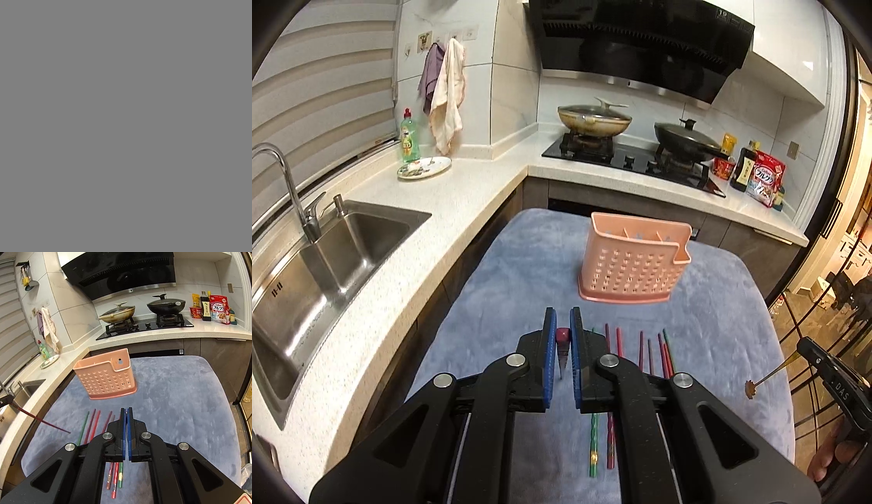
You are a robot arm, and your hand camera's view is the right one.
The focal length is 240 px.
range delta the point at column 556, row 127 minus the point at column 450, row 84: 24.5in
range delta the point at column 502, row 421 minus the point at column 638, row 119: -41.5in
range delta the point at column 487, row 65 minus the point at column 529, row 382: 19.9in
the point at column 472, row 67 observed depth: 22.7in
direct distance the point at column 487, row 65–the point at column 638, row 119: 33.2in
